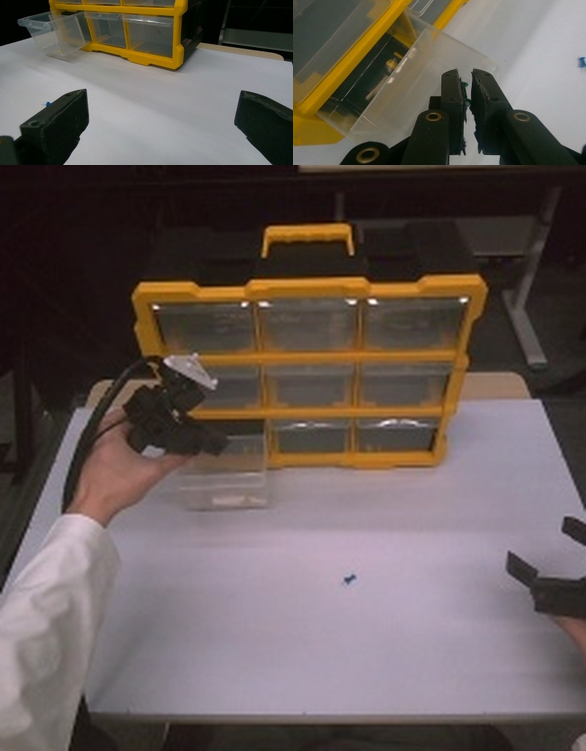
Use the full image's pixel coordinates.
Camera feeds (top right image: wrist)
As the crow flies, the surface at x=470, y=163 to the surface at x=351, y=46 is one hundred ninety-one millimetres.
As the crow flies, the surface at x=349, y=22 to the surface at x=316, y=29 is twenty-five millimetres.
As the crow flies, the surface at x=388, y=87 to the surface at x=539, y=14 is two hundred fifty-one millimetres.
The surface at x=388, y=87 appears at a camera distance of one hundred eighty-two millimetres.
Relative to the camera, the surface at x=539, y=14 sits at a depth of two hundred eighty-nine millimetres.
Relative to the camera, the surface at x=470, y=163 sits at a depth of two hundred forty-five millimetres.
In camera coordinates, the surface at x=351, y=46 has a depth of one hundred sixty-two millimetres.
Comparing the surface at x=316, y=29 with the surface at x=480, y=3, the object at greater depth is the surface at x=480, y=3.
